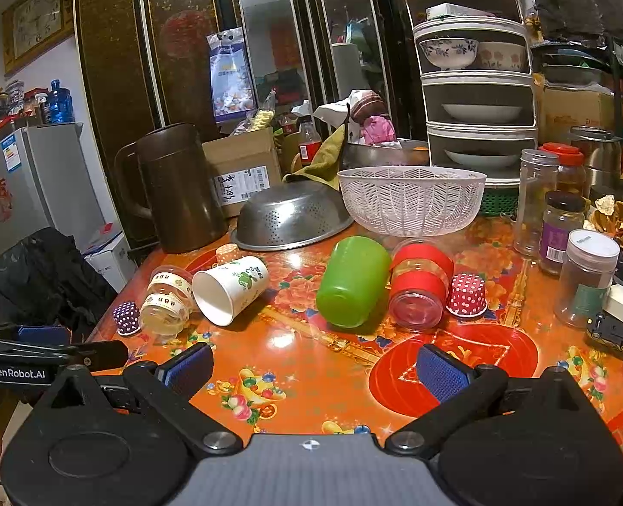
What's the range from the camera to the green cup at x=352, y=281, in centimeters?
Answer:
About 31.0 cm
What is the distance between the camera and the paper cup at x=229, y=290, in centimeters?
Answer:
About 34.0 cm
is the red-banded jar at x=418, y=285 nearer to camera compared to the surface at x=136, y=94
Answer yes or no.
Answer:
Yes
